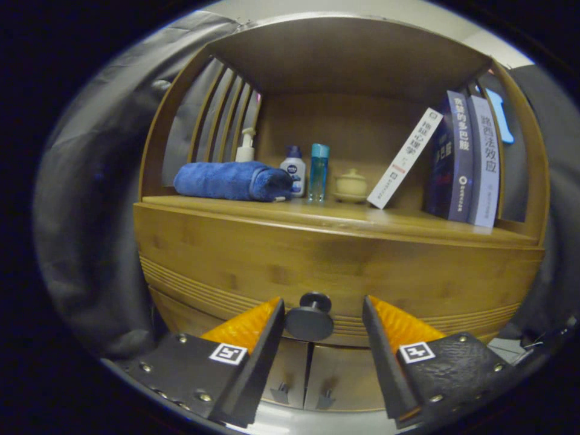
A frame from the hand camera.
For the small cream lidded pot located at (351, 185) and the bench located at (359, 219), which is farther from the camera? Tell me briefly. I think the small cream lidded pot.
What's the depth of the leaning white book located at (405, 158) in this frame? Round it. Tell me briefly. It's roughly 28 centimetres from the lens.
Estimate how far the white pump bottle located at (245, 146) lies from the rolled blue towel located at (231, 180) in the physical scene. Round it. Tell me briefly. 25 centimetres
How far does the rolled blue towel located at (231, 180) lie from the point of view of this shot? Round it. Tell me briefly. It's roughly 25 centimetres from the lens.
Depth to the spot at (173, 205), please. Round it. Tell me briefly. Estimated at 21 centimetres.
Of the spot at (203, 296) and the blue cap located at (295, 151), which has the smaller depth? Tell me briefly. Going with the spot at (203, 296).
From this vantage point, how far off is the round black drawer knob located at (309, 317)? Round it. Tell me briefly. 12 centimetres from the camera.
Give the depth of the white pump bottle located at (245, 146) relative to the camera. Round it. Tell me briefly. It's about 45 centimetres away.
